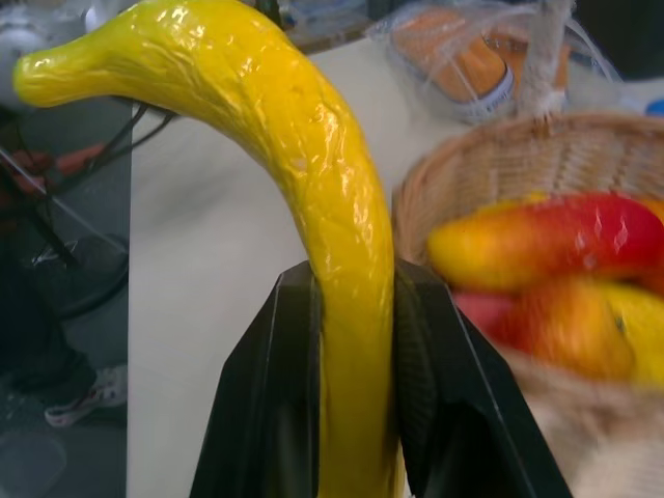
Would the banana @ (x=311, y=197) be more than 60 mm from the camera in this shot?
yes
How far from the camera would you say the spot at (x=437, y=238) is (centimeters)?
21.7 cm
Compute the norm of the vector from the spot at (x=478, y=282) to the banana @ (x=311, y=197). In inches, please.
6.0 in
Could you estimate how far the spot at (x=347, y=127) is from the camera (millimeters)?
83 mm
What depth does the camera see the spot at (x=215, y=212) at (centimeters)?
40.2 cm
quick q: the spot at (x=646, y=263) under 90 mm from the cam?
no
